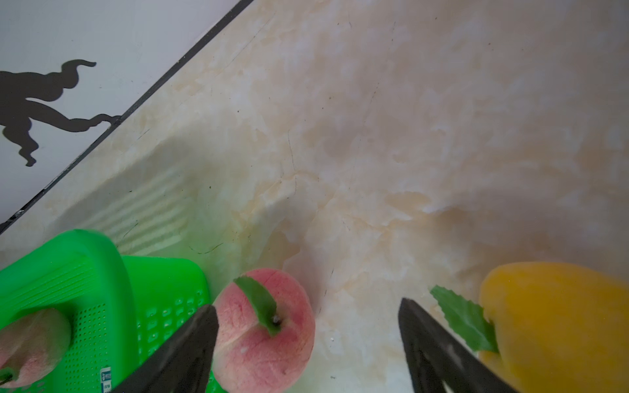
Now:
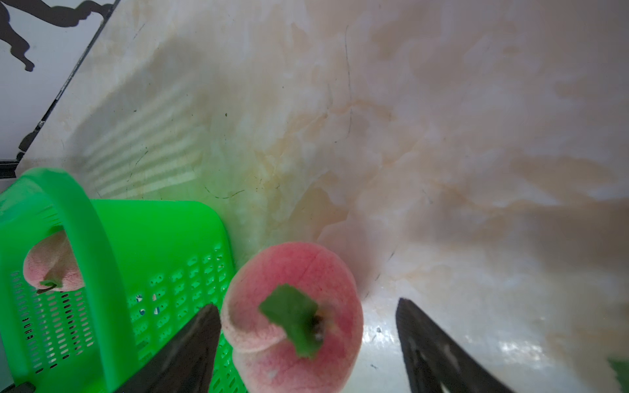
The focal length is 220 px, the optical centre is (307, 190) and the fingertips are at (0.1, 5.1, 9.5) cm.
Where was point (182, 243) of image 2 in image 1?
[172, 286]
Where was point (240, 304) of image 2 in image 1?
[221, 308]
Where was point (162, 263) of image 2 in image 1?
[156, 302]
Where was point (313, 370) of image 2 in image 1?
[273, 347]
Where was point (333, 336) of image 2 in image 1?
[289, 327]
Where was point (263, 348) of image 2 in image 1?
[237, 338]
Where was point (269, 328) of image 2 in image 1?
[241, 318]
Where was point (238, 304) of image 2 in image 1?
[220, 308]
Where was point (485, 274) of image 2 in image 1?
[388, 271]
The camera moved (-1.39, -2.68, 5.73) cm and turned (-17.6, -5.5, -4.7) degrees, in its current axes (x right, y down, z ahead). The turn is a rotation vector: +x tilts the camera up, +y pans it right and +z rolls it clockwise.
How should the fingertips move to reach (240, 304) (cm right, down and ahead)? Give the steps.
In image 1: (221, 308)
Lens distortion: small
Corrected for the turn = (221, 308) rotated by (17.6, 5.5, 4.7) degrees = (246, 224)
Shift in y = 224 - 304 = -80 px
Pixels from centre = 224 - 190 = 34 px
Depth = (focal length × move down - pixels from centre × move ahead) / shift = (220 × (-2.68) - 34 × 5.73) / (-80) = (-589.6 - 194.82) / (-80) = -784.42 / (-80) = 9.8 cm
Right of the camera ≈ -3.0 cm
Down from the camera ≈ 4.7 cm
Offset = (right, down, depth) - fingertips = (-3.0, 4.7, 9.8) - (0.1, 5.1, 9.5) = (-3.1, -0.4, 0.3) cm
Between the fingers? maybe
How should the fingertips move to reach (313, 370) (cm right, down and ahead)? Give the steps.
In image 1: (273, 347)
Lens distortion: small
Corrected for the turn = (273, 347) rotated by (17.6, 5.5, 4.7) degrees = (290, 258)
Shift in y = 258 - 370 = -112 px
Pixels from centre = 258 - 190 = 68 px
Depth = (focal length × move down - pixels from centre × move ahead) / shift = (220 × (-2.68) - 68 × 5.73) / (-112) = (-589.6 - 389.64) / (-112) = -979.24 / (-112) = 8.7 cm
Right of the camera ≈ 0.2 cm
Down from the camera ≈ 6.7 cm
Offset = (right, down, depth) - fingertips = (0.2, 6.7, 8.7) - (0.1, 5.1, 9.5) = (0.1, 1.6, -0.8) cm
Between the fingers? maybe
